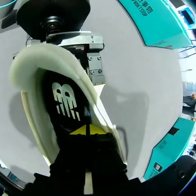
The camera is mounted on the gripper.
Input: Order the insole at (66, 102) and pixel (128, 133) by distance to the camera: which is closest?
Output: the insole at (66, 102)
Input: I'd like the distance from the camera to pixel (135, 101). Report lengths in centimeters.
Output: 20.4cm
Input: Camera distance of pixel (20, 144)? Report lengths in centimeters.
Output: 12.5cm
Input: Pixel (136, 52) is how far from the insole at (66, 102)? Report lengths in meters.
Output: 0.209m
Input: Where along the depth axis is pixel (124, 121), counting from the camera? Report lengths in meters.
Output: 0.200m
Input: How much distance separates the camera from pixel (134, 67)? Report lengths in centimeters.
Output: 19.3cm
